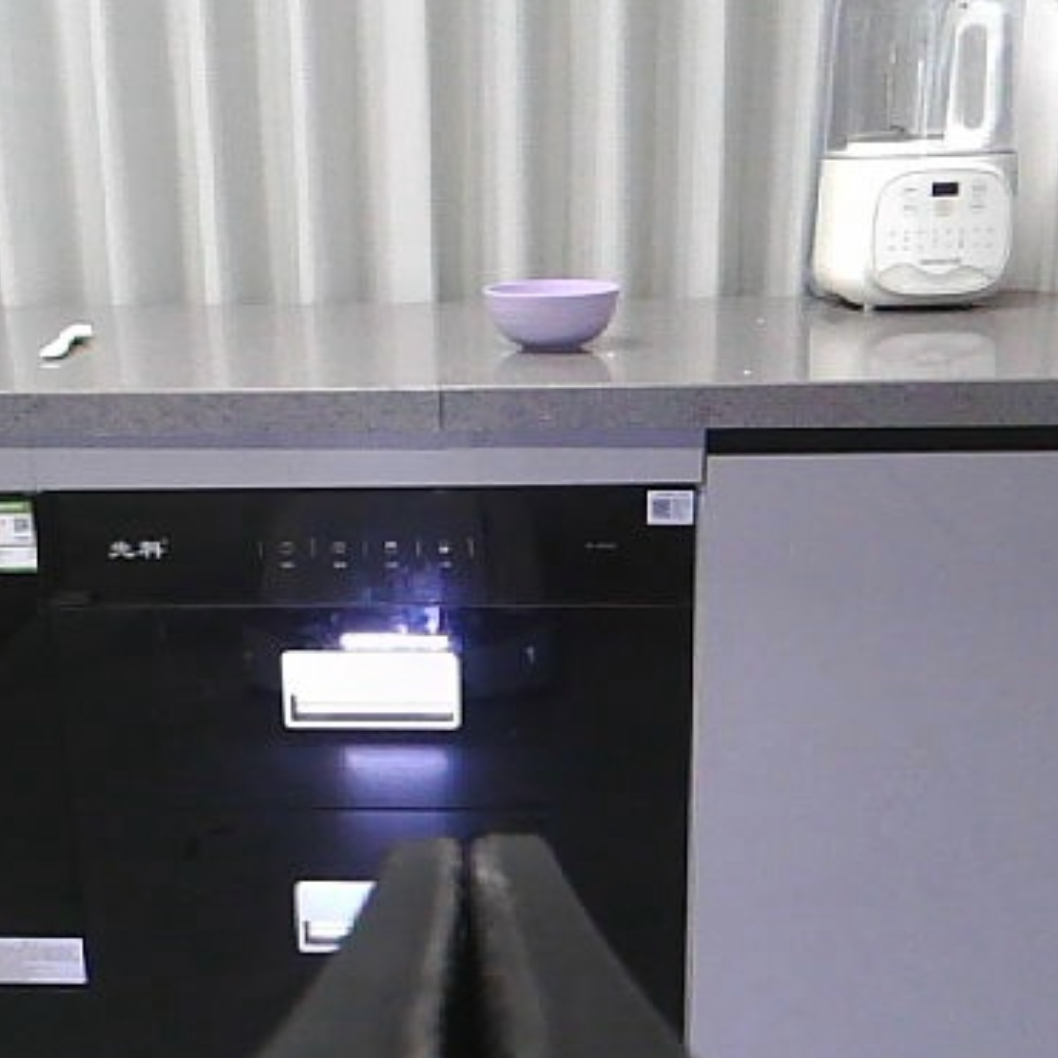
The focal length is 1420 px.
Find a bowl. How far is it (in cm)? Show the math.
Location: (548, 312)
Edge pixels: (491, 315), (611, 315)
Span in the image = 611 - 491 = 120 px
Actual span ≈ 11.4 cm
Depth = focal length × actual span / span in the image = 1420 × 11.4 / 120 = 134.9 cm
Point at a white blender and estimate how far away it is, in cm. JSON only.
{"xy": [916, 169], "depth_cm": 152.2}
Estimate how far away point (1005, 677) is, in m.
1.255
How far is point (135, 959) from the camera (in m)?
1.418
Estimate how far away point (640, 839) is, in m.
1.336
